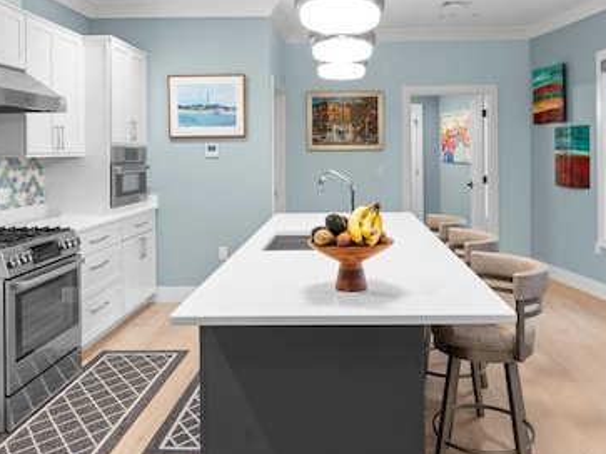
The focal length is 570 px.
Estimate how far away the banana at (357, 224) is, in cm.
173.7
